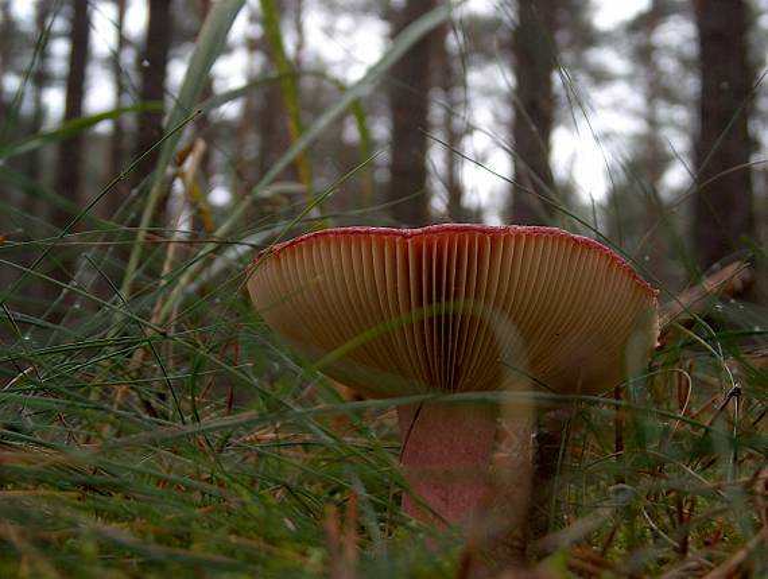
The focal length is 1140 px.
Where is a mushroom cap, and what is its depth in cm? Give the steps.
Location: (458, 309)
Edge pixels: (252, 296), (656, 321)
Span in the image = √((656 - 252)² + (321 - 296)²) = 405 px
Physical span ≈ 8.4 cm
Depth = focal length × physical span / span in the image = 1140 × 8.4 / 405 = 23.6 cm
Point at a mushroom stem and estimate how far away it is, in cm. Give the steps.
Location: (446, 458)
Edge pixels: (441, 523), (453, 403)
Span in the image = √((453 - 441)² + (523 - 403)²) = 121 px
Physical span ≈ 2.6 cm
Depth = focal length × physical span / span in the image = 1140 × 2.6 / 121 = 24.5 cm
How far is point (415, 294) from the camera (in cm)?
23.3
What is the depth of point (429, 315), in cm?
23.7
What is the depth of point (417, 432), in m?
0.251
